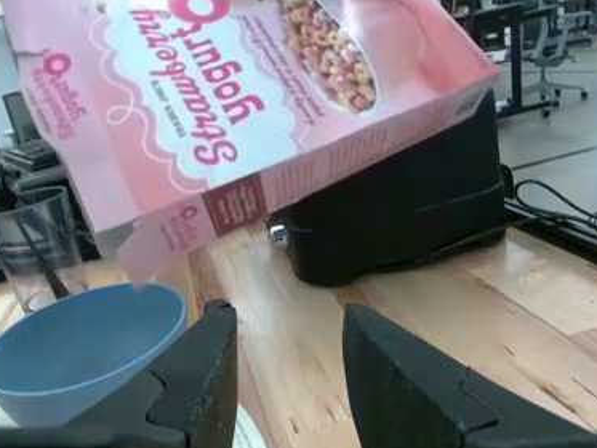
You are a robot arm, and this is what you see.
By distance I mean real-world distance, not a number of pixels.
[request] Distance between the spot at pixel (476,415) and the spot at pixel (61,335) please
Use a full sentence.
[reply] The distance from the spot at pixel (476,415) to the spot at pixel (61,335) is 41.6 centimeters.
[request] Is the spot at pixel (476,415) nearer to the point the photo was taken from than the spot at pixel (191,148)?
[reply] yes
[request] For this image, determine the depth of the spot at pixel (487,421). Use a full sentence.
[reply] The spot at pixel (487,421) sits 6.5 centimeters from the camera.
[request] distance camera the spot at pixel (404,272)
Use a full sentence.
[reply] The range from the camera to the spot at pixel (404,272) is 52.2 centimeters.
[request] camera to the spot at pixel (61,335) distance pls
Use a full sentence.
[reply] Relative to the camera, the spot at pixel (61,335) sits at a depth of 41.4 centimeters.
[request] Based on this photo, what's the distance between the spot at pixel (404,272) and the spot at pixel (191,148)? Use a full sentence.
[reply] The spot at pixel (191,148) lies at a distance from the spot at pixel (404,272) of about 29.4 centimeters.
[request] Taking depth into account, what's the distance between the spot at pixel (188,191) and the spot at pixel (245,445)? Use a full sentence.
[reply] As the crow flies, the spot at pixel (188,191) to the spot at pixel (245,445) is 16.8 centimeters.
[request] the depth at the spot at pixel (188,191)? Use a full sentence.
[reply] The camera is separated from the spot at pixel (188,191) by 29.0 centimeters.
